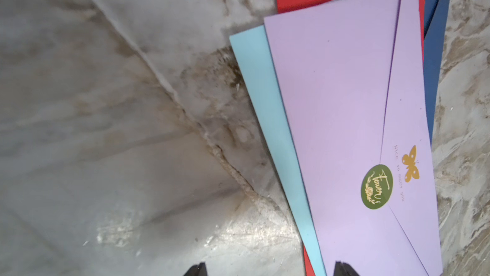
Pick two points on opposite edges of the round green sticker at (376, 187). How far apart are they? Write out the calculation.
Physical span: about 3.3 cm
Endpoints: (374, 209), (379, 164)
Apparent span = sqrt((379 - 374)^2 + (209 - 164)^2) = 45 px
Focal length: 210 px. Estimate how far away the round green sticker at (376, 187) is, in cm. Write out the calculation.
Depth = focal length * physical span / apparent span = 210 * 3.3 / 45 = 15.4 cm
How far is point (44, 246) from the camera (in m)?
0.093
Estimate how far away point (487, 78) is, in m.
0.191
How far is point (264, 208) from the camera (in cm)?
13.0
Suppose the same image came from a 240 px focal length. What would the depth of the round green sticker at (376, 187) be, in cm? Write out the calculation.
Depth = focal length * physical span / apparent span = 240 * 3.3 / 45 = 17.6 cm
